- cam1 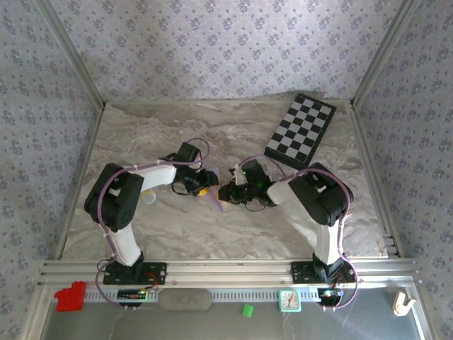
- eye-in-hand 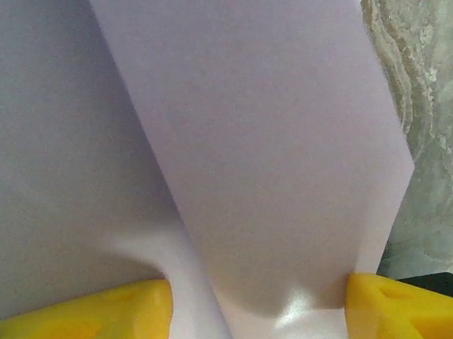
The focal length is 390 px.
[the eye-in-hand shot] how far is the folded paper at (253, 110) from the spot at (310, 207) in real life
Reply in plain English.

Looks like 28mm.

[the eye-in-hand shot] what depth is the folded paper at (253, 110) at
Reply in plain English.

80mm from the camera.

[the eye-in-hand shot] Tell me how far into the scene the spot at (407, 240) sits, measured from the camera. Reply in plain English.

Roughly 158mm.

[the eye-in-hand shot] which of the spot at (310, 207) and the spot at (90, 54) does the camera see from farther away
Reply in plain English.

The spot at (310, 207) sits farther back.

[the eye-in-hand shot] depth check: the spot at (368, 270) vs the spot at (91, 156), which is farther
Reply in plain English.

The spot at (368, 270) is further away.

